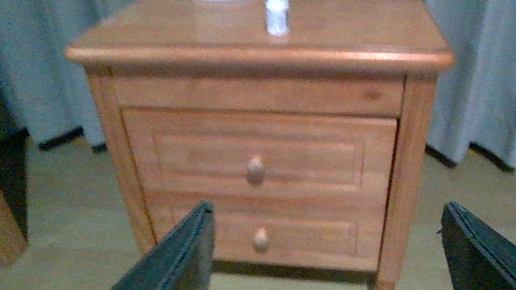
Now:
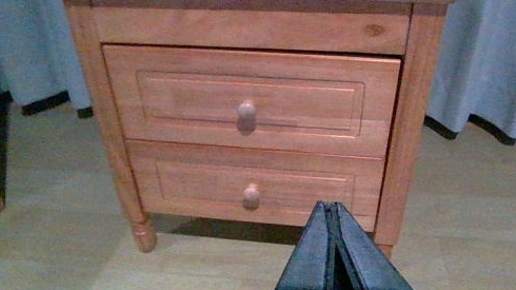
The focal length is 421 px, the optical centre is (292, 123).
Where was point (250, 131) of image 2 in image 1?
[258, 183]
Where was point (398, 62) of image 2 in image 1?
[395, 124]
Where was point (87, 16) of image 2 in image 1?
[108, 85]
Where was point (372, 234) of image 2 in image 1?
[375, 274]
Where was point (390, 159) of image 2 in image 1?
[390, 207]
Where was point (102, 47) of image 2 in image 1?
[121, 111]
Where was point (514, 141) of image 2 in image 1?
[513, 170]
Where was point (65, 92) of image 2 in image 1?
[80, 128]
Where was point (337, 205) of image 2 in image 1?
on the gripper
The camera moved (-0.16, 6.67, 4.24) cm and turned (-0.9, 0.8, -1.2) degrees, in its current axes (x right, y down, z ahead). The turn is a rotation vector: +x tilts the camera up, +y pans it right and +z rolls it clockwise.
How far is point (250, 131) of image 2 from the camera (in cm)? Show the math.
In image 1: (258, 183)
Lens distortion: small
Corrected for the turn = (258, 183) rotated by (0.9, -0.8, 1.2) degrees = (251, 176)
Shift in y = 176 − 131 = 45 px
Pixels from centre = 176 − 123 = 53 px
Depth = (focal length × move down − pixels from centre × move ahead) / shift = (421 × 6.67 − 53 × 4.24) / 45 = (2808.07 − 224.72) / 45 = 2583.35 / 45 = 57.4 cm
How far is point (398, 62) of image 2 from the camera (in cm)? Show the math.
In image 1: (395, 124)
Lens distortion: small
Corrected for the turn = (395, 124) rotated by (0.9, -0.8, 1.2) degrees = (389, 119)
Shift in y = 119 − 62 = 57 px
Pixels from centre = 119 − 123 = -4 px
Depth = (focal length × move down − pixels from centre × move ahead) / shift = (421 × 6.67 − (-4) × 4.24) / 57 = (2808.07 − (-16.96)) / 57 = 2825.03 / 57 = 49.6 cm
